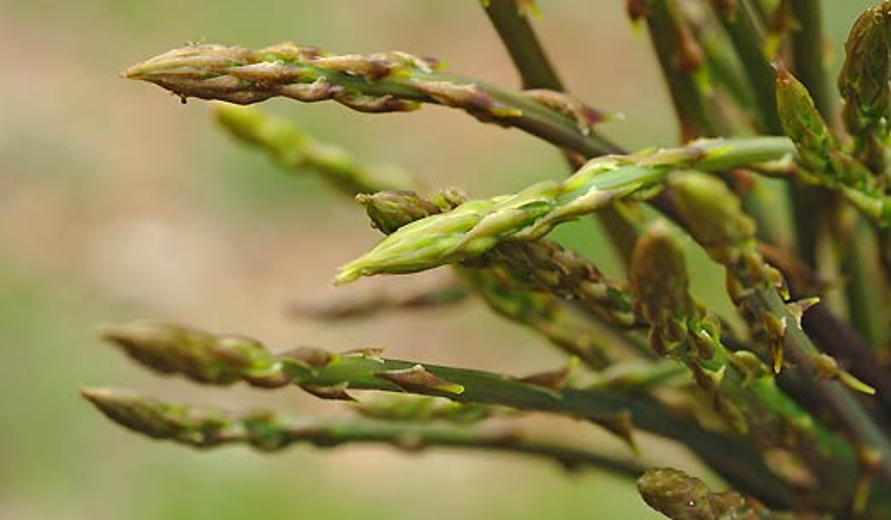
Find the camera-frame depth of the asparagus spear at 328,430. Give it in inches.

Around 14.4 inches.

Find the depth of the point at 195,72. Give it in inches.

Around 11.9 inches.

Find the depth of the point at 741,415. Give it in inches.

Around 12.8 inches.

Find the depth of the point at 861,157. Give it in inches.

Around 12.9 inches.

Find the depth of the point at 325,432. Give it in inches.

Around 14.4 inches.

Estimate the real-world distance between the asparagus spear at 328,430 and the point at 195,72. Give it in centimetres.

Around 8.6 centimetres.

